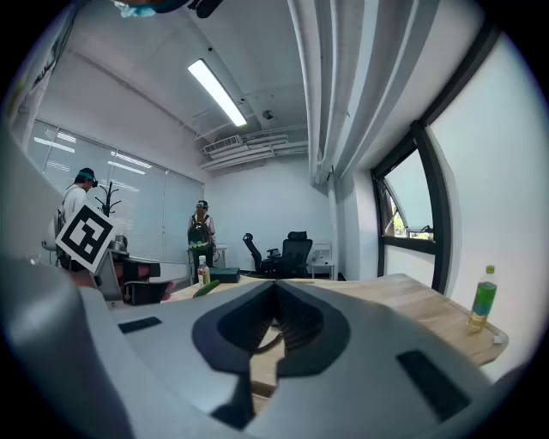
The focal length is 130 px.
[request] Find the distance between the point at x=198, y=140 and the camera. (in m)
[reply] Roughly 2.872 m
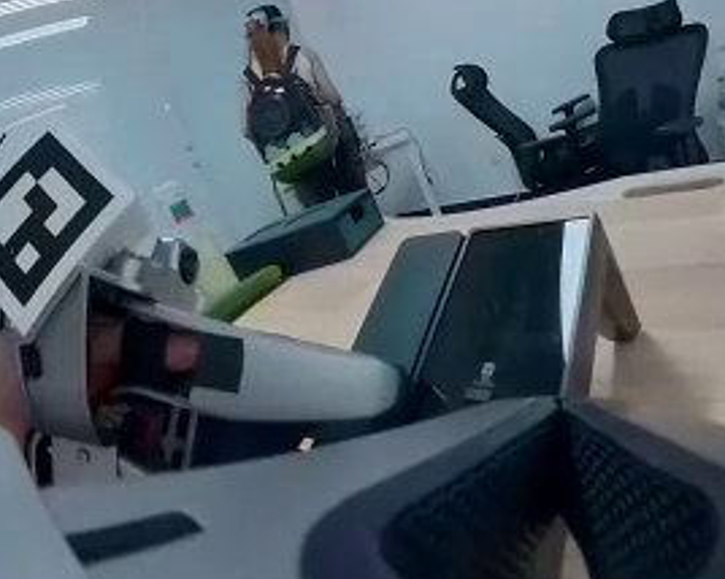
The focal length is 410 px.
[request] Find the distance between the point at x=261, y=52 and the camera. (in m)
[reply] Roughly 1.756 m
